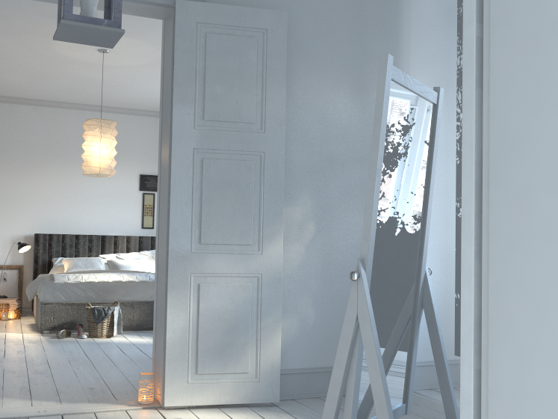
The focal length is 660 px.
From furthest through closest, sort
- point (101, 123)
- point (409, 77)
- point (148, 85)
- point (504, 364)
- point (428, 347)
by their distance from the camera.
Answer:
point (148, 85) > point (101, 123) > point (428, 347) > point (409, 77) > point (504, 364)

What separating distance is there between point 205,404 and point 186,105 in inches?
67.3

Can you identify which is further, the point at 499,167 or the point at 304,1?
the point at 304,1

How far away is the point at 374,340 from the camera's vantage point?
185 centimetres

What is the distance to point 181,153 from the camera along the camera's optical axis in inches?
150

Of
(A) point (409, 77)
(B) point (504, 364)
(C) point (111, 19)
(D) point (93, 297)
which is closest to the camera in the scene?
(B) point (504, 364)

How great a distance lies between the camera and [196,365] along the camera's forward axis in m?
3.78

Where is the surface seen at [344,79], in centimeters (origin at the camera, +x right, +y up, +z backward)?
(43, 85, -433)

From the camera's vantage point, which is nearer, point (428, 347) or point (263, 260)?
point (263, 260)

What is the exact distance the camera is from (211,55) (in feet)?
12.7

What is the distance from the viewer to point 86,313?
22.7ft

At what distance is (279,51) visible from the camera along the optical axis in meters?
3.98

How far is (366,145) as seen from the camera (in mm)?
4364

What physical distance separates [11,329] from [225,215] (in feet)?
14.0

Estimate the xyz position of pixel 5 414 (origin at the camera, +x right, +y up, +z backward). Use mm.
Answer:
(-1453, -1090, -3529)

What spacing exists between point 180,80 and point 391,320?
224 cm

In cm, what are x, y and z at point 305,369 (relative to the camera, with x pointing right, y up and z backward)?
(17, -100, -411)

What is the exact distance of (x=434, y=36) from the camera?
4607 mm

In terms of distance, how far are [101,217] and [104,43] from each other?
22.4ft

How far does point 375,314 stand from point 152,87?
6.50 metres

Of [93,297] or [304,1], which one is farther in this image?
[93,297]

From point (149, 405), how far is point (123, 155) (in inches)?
236

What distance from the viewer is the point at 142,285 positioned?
23.4ft
